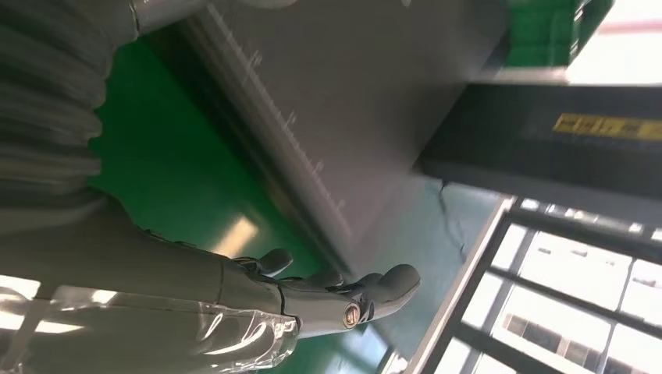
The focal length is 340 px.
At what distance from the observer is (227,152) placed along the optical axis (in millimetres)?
273

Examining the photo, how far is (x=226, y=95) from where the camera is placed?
0.217 metres
